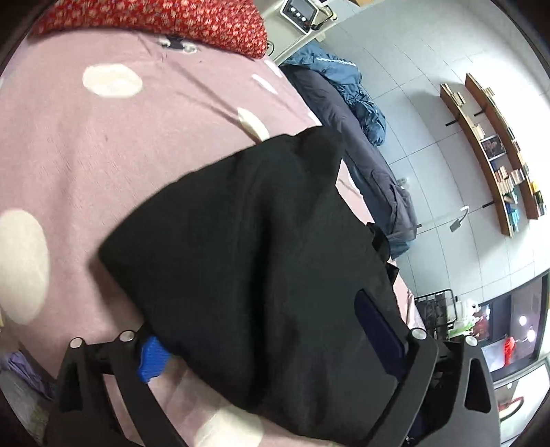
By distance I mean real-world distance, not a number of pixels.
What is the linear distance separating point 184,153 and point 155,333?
0.165 metres

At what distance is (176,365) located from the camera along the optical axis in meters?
0.111

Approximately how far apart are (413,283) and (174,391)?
5.869ft

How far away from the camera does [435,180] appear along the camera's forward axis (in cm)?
124.2

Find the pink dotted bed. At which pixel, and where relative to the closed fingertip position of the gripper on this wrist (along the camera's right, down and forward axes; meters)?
(103,165), offset (-0.133, -0.085, -0.011)

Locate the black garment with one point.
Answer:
(261, 248)

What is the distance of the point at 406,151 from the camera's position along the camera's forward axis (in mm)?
1370

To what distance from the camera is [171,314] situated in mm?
96

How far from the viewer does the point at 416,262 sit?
1385 mm

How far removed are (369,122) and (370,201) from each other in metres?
0.764

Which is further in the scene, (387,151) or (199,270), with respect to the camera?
(387,151)

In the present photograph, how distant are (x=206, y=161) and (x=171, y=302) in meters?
0.154

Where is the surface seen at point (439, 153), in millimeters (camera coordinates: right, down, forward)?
(1285, -596, 1186)

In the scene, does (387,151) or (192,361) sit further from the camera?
(387,151)

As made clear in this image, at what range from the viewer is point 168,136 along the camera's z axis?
0.176m

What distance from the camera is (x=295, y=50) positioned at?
822 millimetres

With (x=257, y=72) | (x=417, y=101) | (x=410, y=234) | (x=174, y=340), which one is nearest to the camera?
(x=174, y=340)

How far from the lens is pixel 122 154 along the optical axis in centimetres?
13.4

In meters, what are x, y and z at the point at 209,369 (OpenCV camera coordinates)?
(-0.036, 0.077, 0.094)
